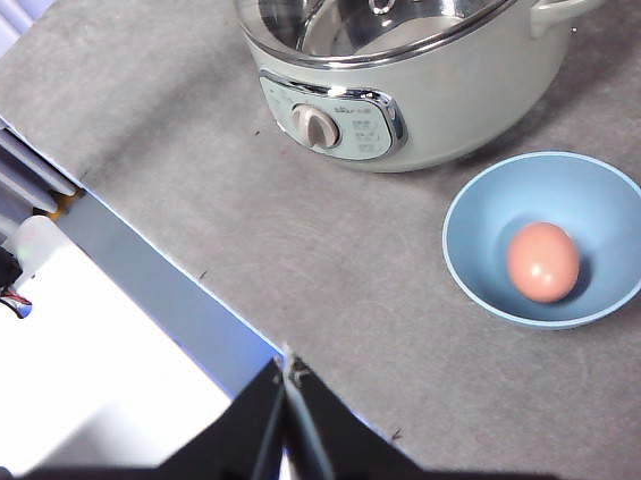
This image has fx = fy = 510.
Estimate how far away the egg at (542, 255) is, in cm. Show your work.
Actual size ≈ 5.3 cm
Edge pixels: (542, 222), (542, 302)
Apparent size = 302 - 222 = 80 px
Distance from the camera = focal length × actual size / apparent size = 510 × 5.3 / 80 = 33.8 cm
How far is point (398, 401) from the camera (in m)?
0.36
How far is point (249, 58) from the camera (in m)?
0.56
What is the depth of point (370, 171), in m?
0.45
